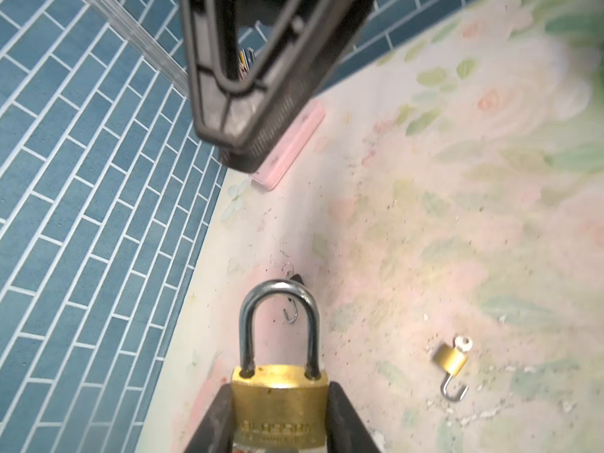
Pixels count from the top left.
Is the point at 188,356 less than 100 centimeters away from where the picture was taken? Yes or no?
Yes.

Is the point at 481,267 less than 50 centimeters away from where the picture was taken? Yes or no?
Yes.

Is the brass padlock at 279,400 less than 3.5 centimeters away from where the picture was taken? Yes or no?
No.

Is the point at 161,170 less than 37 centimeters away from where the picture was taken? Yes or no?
No.

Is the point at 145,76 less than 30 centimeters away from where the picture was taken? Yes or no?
No.

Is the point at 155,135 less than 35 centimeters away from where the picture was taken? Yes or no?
No.

